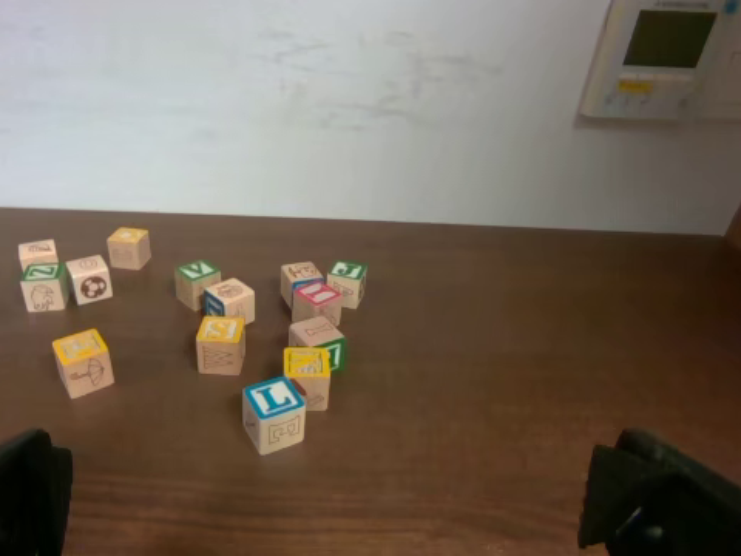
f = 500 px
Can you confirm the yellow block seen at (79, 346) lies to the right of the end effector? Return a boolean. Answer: False
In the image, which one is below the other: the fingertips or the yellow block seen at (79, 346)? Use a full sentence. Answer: The fingertips appear below the yellow block seen at (79, 346) in the image.
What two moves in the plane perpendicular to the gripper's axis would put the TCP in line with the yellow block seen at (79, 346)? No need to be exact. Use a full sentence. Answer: The in-plane displacement from the gripper axis to the yellow block seen at (79, 346) amounts to 0.15 meters left and 0.11 meters down.
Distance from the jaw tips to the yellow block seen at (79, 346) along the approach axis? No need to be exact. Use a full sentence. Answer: Only counting the approach direction, the yellow block seen at (79, 346) is forward of the fingertip plane by 0.22 meters.
